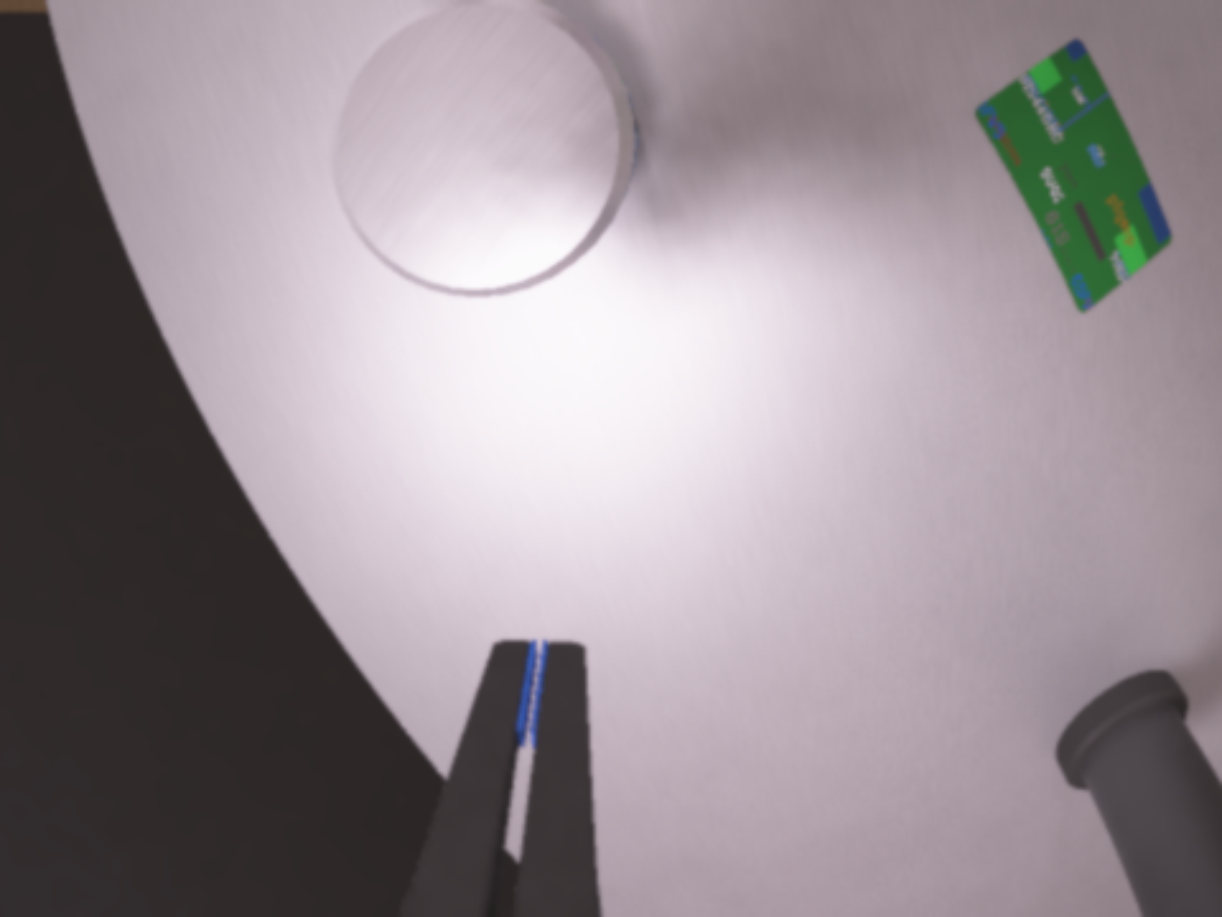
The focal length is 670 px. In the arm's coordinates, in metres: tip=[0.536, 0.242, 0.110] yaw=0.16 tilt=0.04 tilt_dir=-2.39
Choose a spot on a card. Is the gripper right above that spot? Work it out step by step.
Card: pixel (1078, 171)
Spot straight below the gripper: (596, 377)
Offset right in the image ≈ 0.163 m
Offset up in the image ≈ 0.087 m
Image right, in the arm's axes = (cos(yaw), sin(yaw)) = (cos(0.16), sin(0.16)) = (0.987, 0.159)
Image up, in the arm's axes = (-sin(yaw), cos(yaw)) = (-0.159, 0.987)
Move = offset right × image right + offset up × image up = 0.163 × (0.987, 0.159) + 0.087 × (-0.159, 0.987) = (0.147, 0.112) m
Target = tip + move = (0.536, 0.242) + (0.147, 0.112) = (0.683, 0.354) m
Distance to move = √(0.147² + 0.112²) = 0.185 m
Lined up (within 0.02 m)? 0.185 ≥ 0.02, so no
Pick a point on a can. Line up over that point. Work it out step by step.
Can: pixel (482, 146)
Spot straight below the gripper: (596, 377)
Offset right in the image ≈ -0.028 m
Offset up in the image ≈ 0.077 m
Image right, in the arm's axes = (cos(yaw), sin(yaw)) = (cos(0.16), sin(0.16)) = (0.987, 0.159)
Image up, in the arm's axes = (-sin(yaw), cos(yaw)) = (-0.159, 0.987)
Move = offset right × image right + offset up × image up = -0.028 × (0.987, 0.159) + 0.077 × (-0.159, 0.987) = (-0.040, 0.072) m
Target = tip + move = (0.536, 0.242) + (-0.040, 0.072) = (0.496, 0.314) m
Distance to move = √((-0.040)² + 0.072²) = 0.082 m
Lined up before the move (within 0.02 m)? 0.082 ≥ 0.02, so no
